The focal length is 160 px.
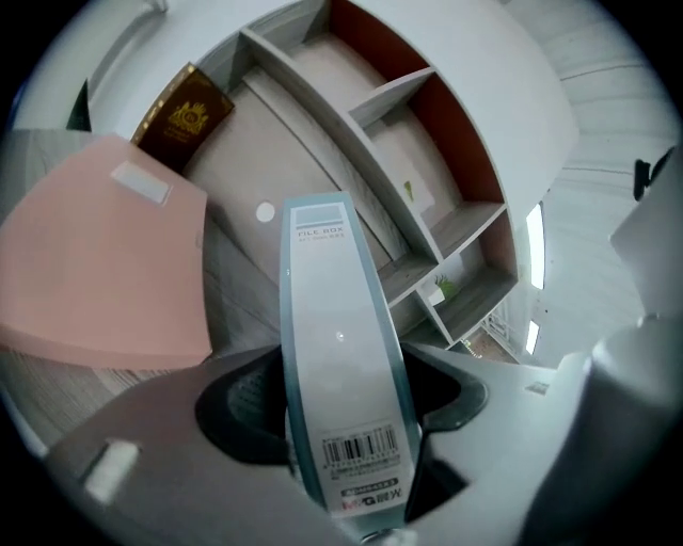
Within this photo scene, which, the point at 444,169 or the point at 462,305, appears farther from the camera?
the point at 462,305

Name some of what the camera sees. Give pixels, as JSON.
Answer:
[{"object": "dark red book", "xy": [183, 114]}]

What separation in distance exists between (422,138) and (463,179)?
14.5 centimetres

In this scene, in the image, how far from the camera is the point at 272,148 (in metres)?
0.292

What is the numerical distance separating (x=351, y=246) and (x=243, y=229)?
360 millimetres

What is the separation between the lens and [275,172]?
1.028ft

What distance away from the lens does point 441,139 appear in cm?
27.9

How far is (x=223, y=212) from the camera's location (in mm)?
328

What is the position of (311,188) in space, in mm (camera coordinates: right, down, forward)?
(-73, -181, 335)

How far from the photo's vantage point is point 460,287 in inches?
18.42

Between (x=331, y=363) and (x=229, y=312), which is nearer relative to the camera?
(x=331, y=363)

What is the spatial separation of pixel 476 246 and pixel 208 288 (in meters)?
0.688

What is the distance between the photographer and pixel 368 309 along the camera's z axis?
0.086 m

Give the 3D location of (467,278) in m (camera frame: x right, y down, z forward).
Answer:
(0.415, 0.033, 0.460)

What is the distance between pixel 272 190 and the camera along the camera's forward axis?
32.8 centimetres

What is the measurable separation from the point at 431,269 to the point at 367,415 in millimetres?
280

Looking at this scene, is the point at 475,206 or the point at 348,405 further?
the point at 475,206

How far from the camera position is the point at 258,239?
36.3 centimetres
